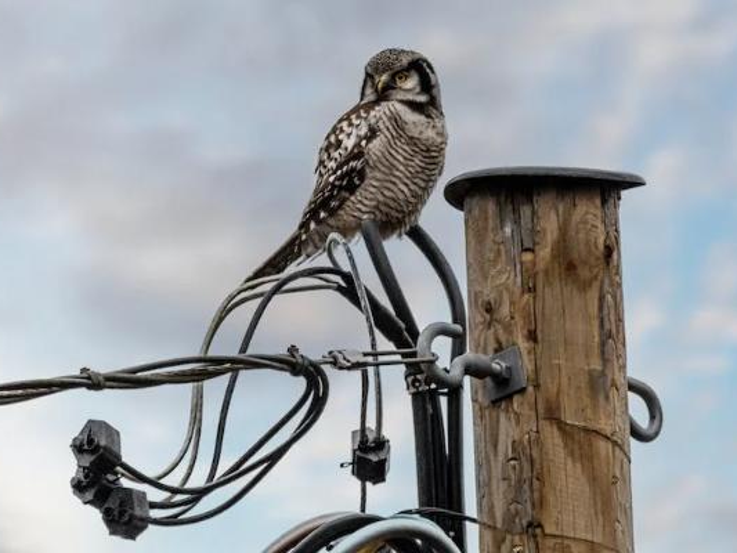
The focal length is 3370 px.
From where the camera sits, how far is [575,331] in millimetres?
9402

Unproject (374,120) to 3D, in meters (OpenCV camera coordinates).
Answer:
(0.03, -0.76, 16.50)

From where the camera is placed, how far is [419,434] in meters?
10.5

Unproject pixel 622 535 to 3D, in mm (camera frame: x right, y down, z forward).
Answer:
(702, 715, 9293)

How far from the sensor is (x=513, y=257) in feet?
31.0

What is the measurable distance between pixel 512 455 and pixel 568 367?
0.30 meters

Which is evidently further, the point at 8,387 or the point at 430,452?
the point at 430,452

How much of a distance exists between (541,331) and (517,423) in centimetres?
27

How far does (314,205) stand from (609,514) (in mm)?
7203

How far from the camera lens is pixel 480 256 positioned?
31.6 ft

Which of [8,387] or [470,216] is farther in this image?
[470,216]

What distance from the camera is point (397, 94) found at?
16.7m

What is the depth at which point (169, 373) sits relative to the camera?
28.0ft

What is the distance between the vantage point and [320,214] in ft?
53.3

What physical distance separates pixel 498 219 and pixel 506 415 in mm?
577

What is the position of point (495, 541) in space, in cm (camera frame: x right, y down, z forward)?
(35, 73, 929)

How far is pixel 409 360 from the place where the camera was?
9.63m

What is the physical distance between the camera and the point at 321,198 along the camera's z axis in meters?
16.2

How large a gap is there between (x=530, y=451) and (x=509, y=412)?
8.5 inches

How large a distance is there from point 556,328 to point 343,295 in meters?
1.84
